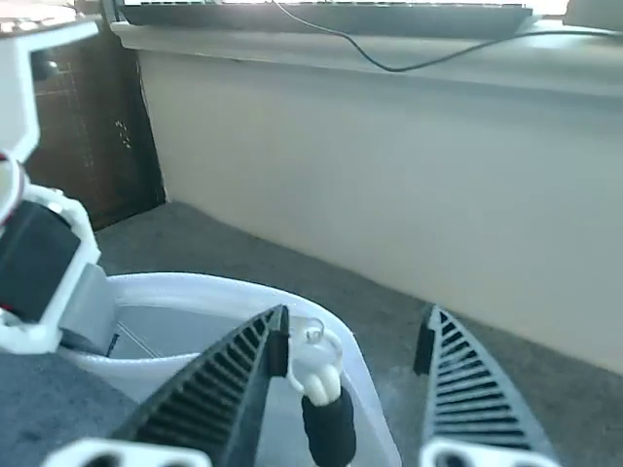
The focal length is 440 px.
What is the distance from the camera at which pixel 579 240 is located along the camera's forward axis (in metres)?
0.364

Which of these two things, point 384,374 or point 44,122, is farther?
point 44,122

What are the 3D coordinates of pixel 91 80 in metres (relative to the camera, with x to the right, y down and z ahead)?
(-0.314, -0.206, 0.593)

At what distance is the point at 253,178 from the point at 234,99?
103mm

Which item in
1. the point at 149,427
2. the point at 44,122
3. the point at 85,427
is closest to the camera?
the point at 149,427

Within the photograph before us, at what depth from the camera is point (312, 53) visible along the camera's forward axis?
38.9 cm

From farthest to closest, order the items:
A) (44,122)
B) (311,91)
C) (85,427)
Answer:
1. (44,122)
2. (311,91)
3. (85,427)

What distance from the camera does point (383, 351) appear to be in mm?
429

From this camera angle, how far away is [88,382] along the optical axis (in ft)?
1.298

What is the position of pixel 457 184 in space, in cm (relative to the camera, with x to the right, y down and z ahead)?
(12.2, -4.5, 40.6)

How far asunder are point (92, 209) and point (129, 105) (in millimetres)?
166

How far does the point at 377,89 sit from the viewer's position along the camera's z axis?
40.2 centimetres

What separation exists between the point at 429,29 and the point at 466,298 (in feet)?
0.859

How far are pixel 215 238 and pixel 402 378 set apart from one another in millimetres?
332

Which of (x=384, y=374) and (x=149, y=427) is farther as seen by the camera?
(x=384, y=374)

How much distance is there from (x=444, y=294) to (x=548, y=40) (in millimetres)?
262

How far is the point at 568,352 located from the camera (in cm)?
41.4

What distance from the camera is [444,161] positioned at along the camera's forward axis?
0.401 metres

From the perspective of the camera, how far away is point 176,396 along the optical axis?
89mm

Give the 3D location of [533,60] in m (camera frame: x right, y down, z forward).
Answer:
(0.141, -0.117, 0.298)

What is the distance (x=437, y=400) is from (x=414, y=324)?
38.2 centimetres

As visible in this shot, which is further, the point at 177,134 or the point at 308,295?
the point at 177,134

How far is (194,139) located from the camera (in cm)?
61.5
